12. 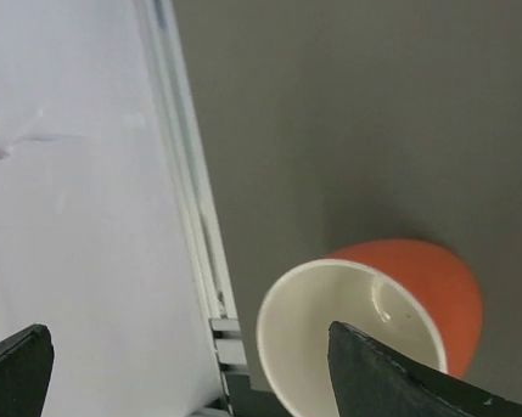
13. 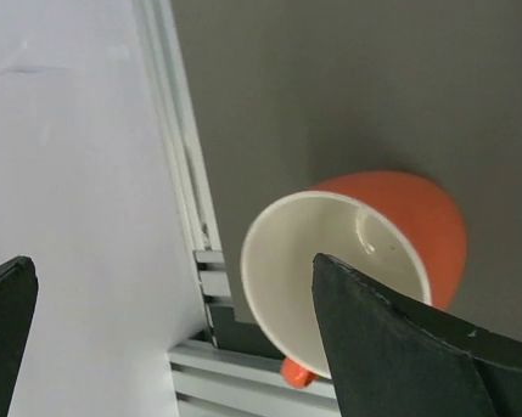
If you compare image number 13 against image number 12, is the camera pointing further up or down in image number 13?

down

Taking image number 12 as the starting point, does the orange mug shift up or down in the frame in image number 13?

up

